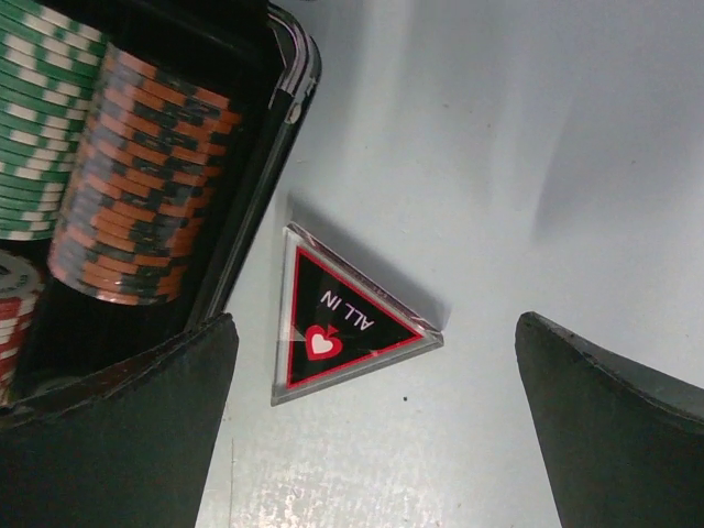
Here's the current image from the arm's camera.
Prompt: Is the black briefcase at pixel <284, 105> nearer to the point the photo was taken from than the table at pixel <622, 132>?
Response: Yes.

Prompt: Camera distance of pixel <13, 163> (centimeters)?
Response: 13.6 centimeters.

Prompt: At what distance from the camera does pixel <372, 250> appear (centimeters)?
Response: 17.3 centimeters.

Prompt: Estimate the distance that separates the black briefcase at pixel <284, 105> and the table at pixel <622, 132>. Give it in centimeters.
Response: 11.1 centimeters.

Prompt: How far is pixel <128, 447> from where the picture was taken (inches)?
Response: 3.5 inches.

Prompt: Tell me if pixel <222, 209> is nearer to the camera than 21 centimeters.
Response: Yes.

